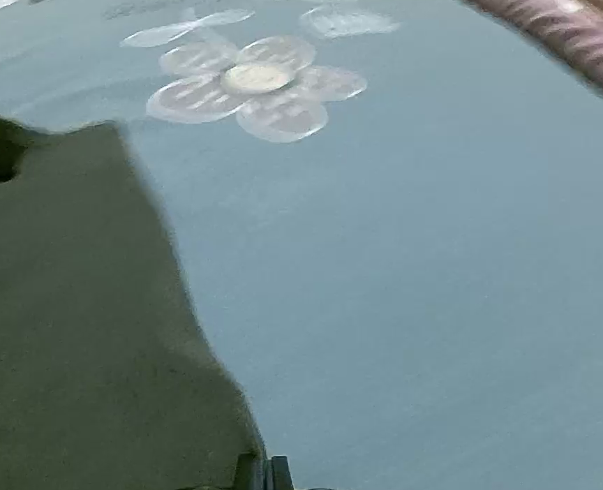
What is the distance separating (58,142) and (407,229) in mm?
226

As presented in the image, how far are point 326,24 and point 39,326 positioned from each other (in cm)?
45.2

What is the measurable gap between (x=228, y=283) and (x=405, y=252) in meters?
0.096

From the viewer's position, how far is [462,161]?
14.02 inches

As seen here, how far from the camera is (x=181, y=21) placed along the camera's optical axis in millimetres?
500

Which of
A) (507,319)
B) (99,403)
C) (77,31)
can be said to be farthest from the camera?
(77,31)

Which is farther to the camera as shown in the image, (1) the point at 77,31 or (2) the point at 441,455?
(1) the point at 77,31

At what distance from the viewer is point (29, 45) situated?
447 mm

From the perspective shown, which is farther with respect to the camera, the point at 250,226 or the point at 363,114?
the point at 363,114

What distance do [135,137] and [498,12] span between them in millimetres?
604

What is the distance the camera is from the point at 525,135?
0.409 m

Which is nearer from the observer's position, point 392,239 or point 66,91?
point 392,239

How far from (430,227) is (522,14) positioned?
540 mm

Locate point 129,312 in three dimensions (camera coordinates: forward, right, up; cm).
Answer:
(20.4, -7.0, -2.6)

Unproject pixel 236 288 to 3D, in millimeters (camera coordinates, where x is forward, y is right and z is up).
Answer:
(241, -30, -20)

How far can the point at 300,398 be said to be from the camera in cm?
20.3

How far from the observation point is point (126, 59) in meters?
0.419

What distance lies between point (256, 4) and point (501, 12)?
368mm

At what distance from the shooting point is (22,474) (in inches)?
5.66

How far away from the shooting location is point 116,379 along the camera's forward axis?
6.98 inches

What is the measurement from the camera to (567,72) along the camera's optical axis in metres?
0.578

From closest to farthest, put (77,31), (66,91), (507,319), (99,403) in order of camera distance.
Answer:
(99,403) → (507,319) → (66,91) → (77,31)

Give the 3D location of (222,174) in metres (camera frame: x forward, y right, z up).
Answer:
(0.306, -0.046, 0.043)
